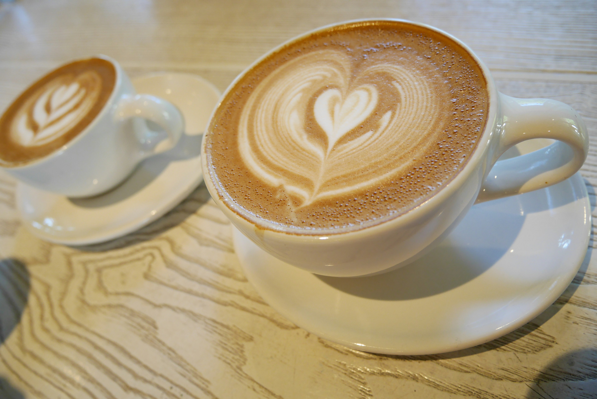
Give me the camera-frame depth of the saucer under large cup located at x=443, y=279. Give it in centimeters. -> 20.1 cm
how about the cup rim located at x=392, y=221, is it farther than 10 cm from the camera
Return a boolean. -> true
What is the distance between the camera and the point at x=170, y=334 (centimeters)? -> 22.6 cm
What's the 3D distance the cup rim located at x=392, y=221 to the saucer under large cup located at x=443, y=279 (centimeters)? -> 5.8 cm
